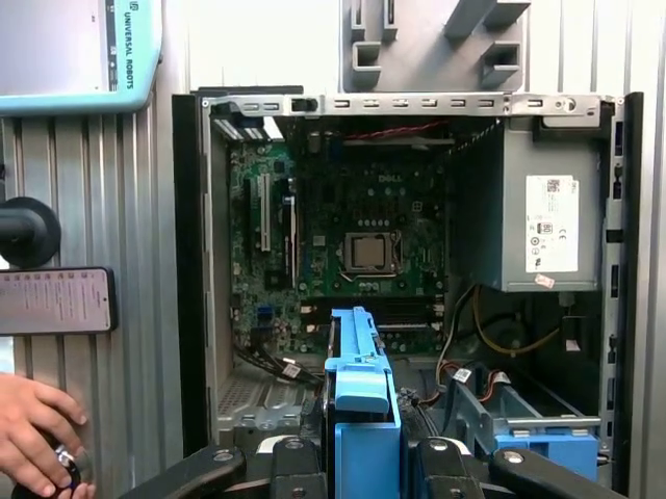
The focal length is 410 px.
- the phone at (52, 301) z distance from camera: 475 mm
- closer to viewer the point at (399, 151) vs the point at (42, 399): The point at (399, 151)
- the point at (567, 42) distance to camera: 472 mm
- depth of the point at (401, 279): 472 mm
- depth to the point at (174, 62): 470 mm
- depth excess of the point at (304, 165) over the point at (184, 395): 145 mm
- Euclidean the phone at (52, 301)–the point at (567, 42): 671 mm
